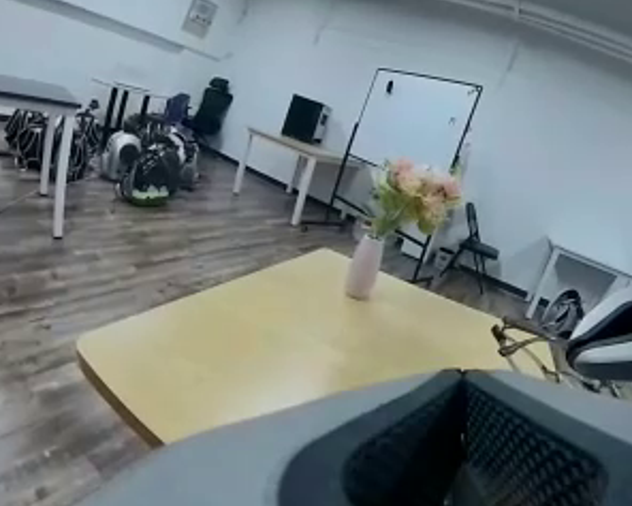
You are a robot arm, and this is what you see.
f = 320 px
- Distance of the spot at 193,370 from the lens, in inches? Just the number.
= 16.3
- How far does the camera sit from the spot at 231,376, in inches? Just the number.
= 16.5
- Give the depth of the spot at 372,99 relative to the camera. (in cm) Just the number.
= 297.2
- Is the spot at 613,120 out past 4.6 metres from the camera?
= No.
